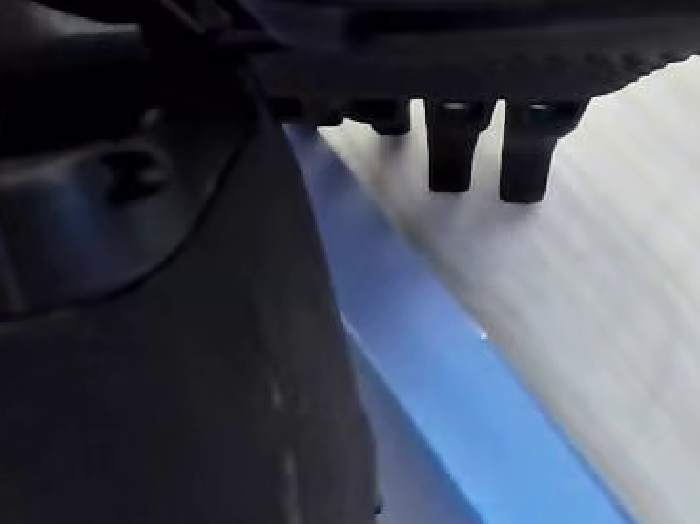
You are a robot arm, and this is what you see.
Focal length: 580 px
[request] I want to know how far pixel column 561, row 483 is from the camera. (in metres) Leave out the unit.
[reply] 0.121
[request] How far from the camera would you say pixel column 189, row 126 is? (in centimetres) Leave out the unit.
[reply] 5.3
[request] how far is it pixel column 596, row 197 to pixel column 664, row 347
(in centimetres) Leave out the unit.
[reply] 4.3
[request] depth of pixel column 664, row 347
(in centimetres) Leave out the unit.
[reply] 14.9
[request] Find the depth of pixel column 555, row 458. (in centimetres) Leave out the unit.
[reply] 12.4
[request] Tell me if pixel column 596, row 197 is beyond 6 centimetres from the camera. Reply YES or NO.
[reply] YES
